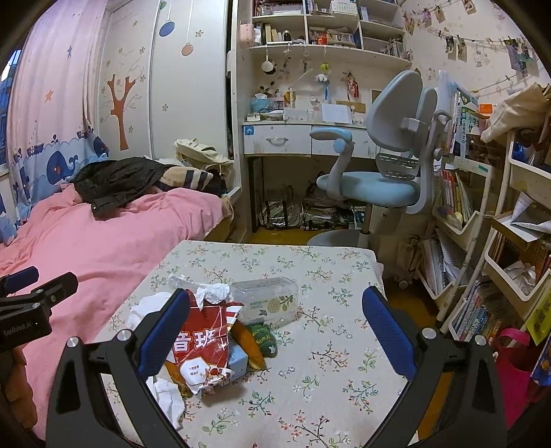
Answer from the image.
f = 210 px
depth at the red snack bag @ <201, 339>: 21.8 centimetres
depth reading for the blue-grey desk chair @ <382, 172>: 63.0 centimetres
the white desk @ <293, 138> to the orange wrapper @ <248, 343> depth separation: 91.5 centimetres
camera depth of the floral table @ <338, 362>: 24.3 centimetres
pixel <122, 277> z-depth: 37.3 centimetres
front-most of pixel <389, 74>, pixel <330, 340>: pixel <330, 340>
depth of pixel <277, 295>: 30.1 centimetres
distant one of pixel <323, 299>, pixel <228, 81>: pixel <228, 81>
